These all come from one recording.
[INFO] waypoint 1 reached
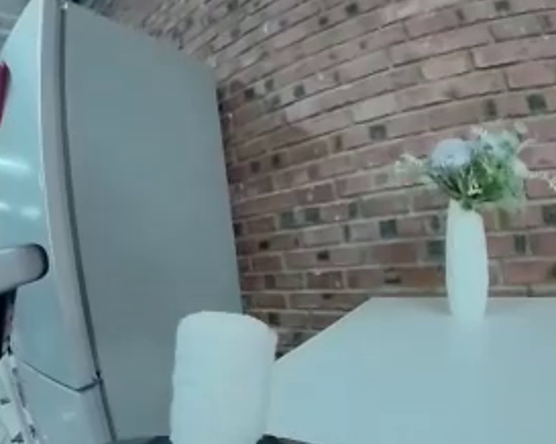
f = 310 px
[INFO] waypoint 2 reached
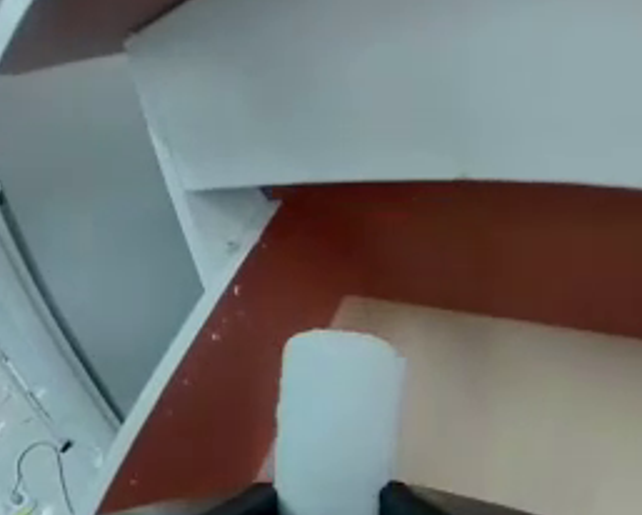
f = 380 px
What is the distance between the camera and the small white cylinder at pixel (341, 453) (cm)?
The depth is 9.1 cm.
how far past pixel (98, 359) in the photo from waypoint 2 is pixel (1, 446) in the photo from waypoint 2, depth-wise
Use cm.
Depth difference is 40.1 cm.
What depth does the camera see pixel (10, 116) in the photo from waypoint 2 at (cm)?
The camera is 37.7 cm from pixel (10, 116) in the photo from waypoint 2.
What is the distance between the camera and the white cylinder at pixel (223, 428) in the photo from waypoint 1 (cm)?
About 8.3 cm from the camera.
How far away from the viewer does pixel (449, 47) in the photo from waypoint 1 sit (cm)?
I'd estimate 67.5 cm.
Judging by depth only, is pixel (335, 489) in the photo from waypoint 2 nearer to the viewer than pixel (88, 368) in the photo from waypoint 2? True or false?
True
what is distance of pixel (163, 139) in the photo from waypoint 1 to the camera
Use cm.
72.2 cm or so.
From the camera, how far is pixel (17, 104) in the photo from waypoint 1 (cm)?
51.1 cm from the camera.
